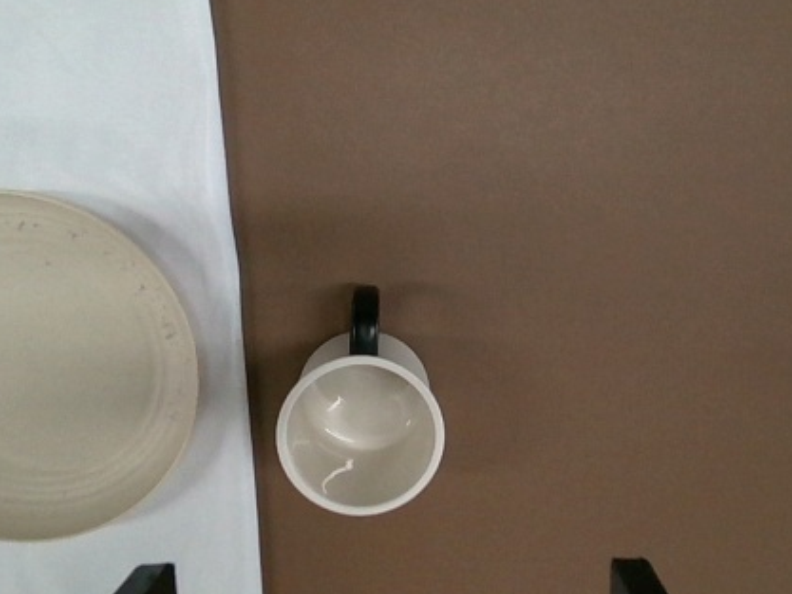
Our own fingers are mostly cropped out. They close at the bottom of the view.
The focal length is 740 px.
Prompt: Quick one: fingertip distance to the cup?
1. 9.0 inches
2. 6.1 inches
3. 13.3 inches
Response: 3

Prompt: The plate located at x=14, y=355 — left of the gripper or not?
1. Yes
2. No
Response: 1

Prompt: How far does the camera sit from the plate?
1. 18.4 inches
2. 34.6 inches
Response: 1

